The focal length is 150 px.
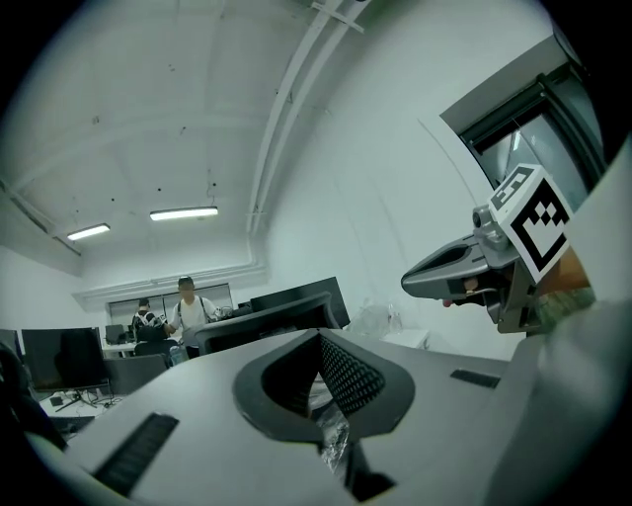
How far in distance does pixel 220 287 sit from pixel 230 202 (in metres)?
2.09

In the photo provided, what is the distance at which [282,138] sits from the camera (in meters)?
1.42

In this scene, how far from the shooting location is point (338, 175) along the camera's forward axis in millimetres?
1222

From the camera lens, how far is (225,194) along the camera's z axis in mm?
2727

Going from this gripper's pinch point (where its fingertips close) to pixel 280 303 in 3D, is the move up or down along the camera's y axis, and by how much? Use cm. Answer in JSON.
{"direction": "down", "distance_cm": 24.0}

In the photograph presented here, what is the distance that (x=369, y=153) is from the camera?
0.91m

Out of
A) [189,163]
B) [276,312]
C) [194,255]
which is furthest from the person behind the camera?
[194,255]

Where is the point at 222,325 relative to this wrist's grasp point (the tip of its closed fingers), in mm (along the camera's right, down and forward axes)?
(-152, 57, 85)

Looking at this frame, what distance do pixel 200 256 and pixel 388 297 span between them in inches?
150.97

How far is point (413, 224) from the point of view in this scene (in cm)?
75.7

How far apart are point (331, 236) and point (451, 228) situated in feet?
3.34

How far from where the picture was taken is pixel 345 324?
1034mm

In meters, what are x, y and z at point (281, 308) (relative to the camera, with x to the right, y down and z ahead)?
(-0.059, 0.094, 0.245)

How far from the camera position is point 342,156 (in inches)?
44.82

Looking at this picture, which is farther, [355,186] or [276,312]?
[355,186]

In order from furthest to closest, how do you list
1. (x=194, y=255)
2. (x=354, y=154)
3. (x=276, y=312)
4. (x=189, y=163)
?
(x=194, y=255) → (x=189, y=163) → (x=354, y=154) → (x=276, y=312)

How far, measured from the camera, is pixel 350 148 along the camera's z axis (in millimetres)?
1045

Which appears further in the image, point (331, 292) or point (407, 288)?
point (331, 292)

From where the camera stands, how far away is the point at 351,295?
4.335ft

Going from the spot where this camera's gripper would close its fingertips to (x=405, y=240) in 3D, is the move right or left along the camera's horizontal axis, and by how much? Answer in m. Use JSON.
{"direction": "right", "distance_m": 0.528}

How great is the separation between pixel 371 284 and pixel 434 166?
2.870 feet

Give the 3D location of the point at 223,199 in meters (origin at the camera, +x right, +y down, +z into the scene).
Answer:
(-2.007, -1.197, 2.825)

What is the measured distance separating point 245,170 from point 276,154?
1.14 m

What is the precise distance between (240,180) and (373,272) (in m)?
2.88

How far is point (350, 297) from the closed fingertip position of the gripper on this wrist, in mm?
1312

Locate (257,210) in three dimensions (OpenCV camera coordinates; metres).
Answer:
(-1.174, -0.881, 2.788)

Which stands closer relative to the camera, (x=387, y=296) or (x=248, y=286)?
(x=387, y=296)
